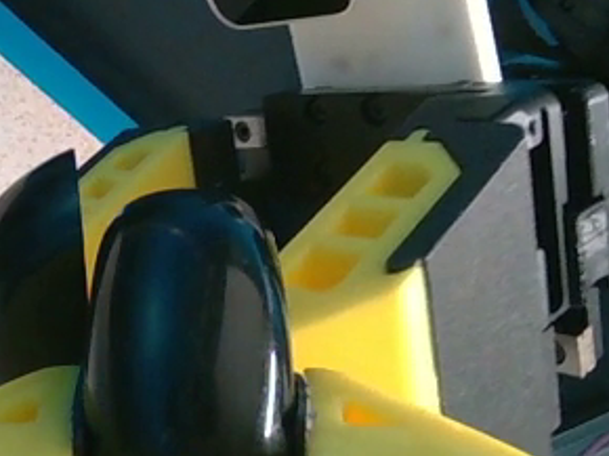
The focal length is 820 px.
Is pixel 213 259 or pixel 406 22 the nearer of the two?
pixel 213 259

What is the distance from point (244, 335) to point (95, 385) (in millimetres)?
14

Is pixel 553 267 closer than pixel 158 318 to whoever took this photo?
No

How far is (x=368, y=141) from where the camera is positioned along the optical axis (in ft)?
0.605

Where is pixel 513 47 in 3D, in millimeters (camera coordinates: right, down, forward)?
(57, -50, 230)

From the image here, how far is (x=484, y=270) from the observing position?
0.133 metres

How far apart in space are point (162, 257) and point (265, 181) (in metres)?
0.128

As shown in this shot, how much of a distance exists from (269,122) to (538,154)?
0.067 m

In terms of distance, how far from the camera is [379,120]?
182mm

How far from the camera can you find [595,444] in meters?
0.796

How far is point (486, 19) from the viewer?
0.600 feet

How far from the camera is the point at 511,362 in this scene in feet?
0.463

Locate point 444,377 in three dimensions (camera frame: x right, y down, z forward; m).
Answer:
(0.020, 0.021, 0.126)

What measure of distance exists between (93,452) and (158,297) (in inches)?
0.57

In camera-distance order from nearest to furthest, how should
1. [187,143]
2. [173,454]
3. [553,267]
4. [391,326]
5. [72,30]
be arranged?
[173,454]
[391,326]
[553,267]
[187,143]
[72,30]

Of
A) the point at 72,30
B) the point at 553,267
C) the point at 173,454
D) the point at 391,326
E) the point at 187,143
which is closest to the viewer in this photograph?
the point at 173,454

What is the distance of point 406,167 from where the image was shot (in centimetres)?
14.5

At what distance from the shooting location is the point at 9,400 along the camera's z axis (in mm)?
81

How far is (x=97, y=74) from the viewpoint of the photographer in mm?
629

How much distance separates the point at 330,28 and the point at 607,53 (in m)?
0.073

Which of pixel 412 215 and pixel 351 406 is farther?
pixel 412 215

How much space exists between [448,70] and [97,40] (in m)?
0.483

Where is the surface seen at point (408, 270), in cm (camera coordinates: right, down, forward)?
(1.4, 0.6, 12.0)
